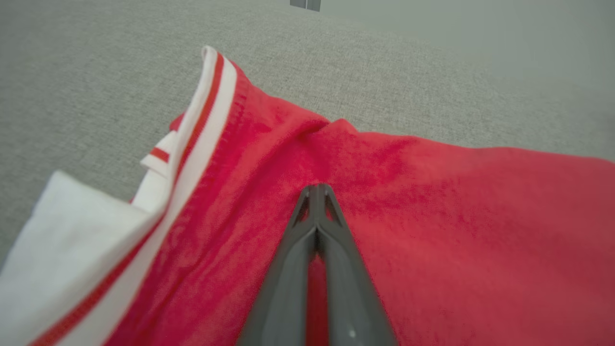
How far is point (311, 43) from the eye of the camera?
0.196 meters

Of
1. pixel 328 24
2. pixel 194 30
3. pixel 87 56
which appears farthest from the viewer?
pixel 328 24

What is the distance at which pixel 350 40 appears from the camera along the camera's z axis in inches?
8.23

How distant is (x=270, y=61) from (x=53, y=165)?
139mm

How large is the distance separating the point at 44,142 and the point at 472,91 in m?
0.278

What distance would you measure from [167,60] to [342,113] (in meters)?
0.128

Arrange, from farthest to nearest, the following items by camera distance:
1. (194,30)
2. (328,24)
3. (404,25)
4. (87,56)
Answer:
(404,25)
(328,24)
(194,30)
(87,56)

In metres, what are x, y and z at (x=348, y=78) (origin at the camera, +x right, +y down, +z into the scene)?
(0.031, -0.068, 0.170)

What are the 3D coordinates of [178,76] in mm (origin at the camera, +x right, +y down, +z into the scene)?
(-83, -64, 154)

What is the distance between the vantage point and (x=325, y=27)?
222 mm

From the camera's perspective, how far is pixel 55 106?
0.132 metres

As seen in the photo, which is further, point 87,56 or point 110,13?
point 110,13

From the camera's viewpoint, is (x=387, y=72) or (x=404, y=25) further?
(x=404, y=25)

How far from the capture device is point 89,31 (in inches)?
7.23

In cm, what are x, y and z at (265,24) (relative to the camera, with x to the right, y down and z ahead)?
(-3.5, -13.3, 21.0)

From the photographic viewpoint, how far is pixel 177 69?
0.158 metres

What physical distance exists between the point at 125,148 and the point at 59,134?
40 millimetres

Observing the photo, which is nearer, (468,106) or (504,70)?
(468,106)

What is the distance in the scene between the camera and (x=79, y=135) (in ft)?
0.396

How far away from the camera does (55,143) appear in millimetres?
117

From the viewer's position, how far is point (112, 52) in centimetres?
16.6

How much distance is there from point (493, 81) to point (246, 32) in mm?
213

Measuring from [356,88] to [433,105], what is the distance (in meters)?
0.054
